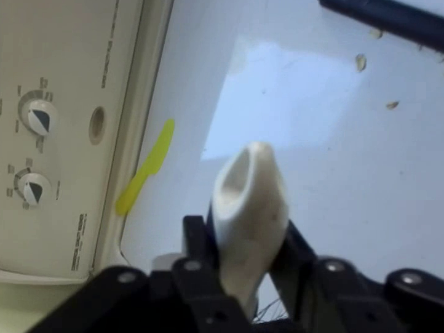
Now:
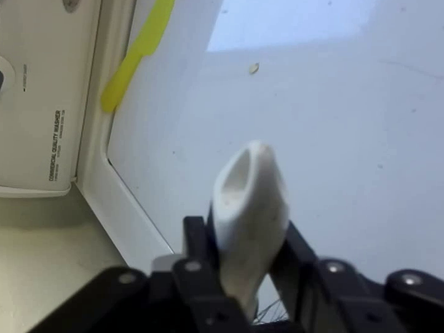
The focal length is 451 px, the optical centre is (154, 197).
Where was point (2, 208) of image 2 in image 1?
[27, 295]
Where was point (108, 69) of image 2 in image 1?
[121, 183]
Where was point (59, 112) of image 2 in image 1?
[83, 215]
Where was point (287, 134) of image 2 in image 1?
hidden
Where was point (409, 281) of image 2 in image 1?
on the gripper
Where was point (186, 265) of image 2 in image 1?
on the gripper
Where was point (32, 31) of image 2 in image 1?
[66, 157]
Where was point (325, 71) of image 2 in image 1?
hidden
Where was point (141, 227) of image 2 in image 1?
hidden
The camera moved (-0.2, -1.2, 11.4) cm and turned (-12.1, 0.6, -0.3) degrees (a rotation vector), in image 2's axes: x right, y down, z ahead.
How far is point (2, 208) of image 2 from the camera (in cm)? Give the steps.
Match in image 1: (27, 295)
Lens distortion: small
Without the rotation = (27, 295) rotated by (12.1, -0.6, 0.3) degrees = (25, 198)
Parallax in x = 25 - 2 = 23 px
Pixels from centre = 25 - 154 = -129 px
Depth = (focal length × move right - pixels from centre × move ahead) / parallax = (451 × (-0.2) - (-129) × 11.4) / 23 = (-90.2 - (-1470.6)) / 23 = 1380.4 / 23 = 60.0 cm
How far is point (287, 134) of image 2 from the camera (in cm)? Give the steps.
Match in image 1: hidden, so can't triangulate
Depth ≈ 27.1 cm
